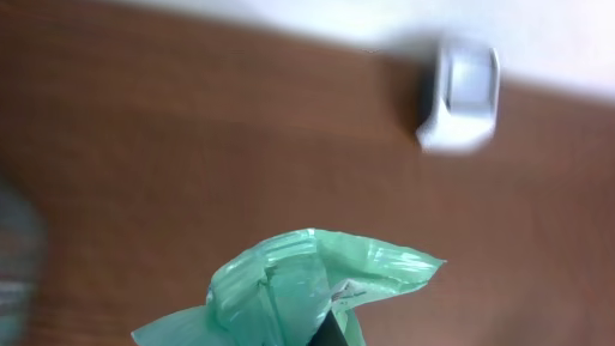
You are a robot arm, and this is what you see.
d_depth(the surface at <583, 236>, the surface at <269, 139>) (centimeters) = 10.1
d_depth(the surface at <120, 16>, the surface at <76, 168>) (centimeters) = 6.9
d_depth(the surface at <564, 212>, the surface at <110, 7>) (centimeters) = 11.5
est. distance the surface at <76, 168> to the surface at <583, 236> (centimeters) = 71.8
depth reading for the surface at <92, 285> (centimeters) = 40.5
direct distance the surface at <110, 7>–the surface at <269, 139> (centimeters) = 27.3
distance between the surface at <92, 285> and the surface at <120, 16> (centimeters) = 34.6
